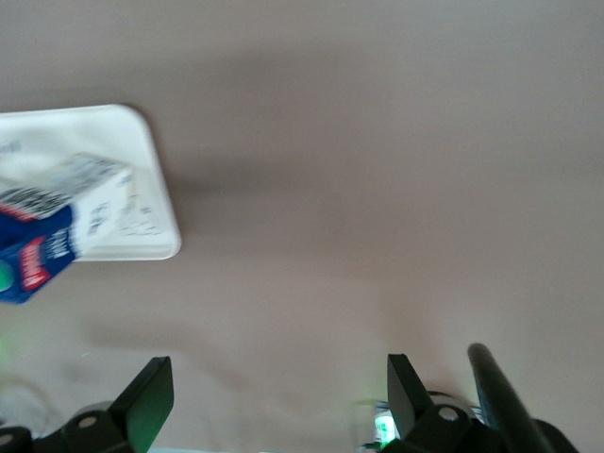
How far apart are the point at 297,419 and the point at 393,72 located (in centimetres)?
63.7

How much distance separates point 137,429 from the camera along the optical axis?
11.8 centimetres

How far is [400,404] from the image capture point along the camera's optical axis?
128 mm

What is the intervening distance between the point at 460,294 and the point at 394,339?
12.6 centimetres

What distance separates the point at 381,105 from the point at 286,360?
44.0 cm

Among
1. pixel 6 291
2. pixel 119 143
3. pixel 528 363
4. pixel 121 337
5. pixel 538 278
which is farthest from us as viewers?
pixel 121 337

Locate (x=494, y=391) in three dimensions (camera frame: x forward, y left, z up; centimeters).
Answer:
(11.4, -6.0, -5.1)

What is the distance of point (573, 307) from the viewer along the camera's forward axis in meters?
0.503

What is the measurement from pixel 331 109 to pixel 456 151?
15.0 cm

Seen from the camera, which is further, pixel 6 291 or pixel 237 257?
pixel 237 257

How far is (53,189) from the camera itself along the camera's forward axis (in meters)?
0.388

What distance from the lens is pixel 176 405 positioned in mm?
732

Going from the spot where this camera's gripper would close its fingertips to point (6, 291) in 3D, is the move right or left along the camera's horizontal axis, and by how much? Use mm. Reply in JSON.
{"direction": "left", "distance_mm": 260}

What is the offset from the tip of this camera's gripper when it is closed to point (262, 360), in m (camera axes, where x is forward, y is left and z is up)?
(0.468, 0.061, -0.171)

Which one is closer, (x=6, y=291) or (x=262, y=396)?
(x=6, y=291)

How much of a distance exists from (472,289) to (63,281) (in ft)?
2.078

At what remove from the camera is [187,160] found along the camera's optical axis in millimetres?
458

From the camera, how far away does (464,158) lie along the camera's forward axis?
41.7 cm

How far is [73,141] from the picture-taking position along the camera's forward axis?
46.0 cm

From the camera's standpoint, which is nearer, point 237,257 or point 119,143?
point 119,143

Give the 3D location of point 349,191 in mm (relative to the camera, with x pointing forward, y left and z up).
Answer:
(454, -56, 46)

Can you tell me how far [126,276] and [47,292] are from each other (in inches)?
6.35

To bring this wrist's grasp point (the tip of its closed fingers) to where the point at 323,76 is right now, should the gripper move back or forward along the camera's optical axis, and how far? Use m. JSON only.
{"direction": "forward", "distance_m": 0.227}

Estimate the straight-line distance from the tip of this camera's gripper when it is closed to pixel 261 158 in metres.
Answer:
0.319

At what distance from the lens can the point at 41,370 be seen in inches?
28.52

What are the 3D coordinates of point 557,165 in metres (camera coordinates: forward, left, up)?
(0.409, -0.286, 0.071)

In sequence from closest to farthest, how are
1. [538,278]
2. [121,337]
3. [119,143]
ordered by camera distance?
[119,143], [538,278], [121,337]
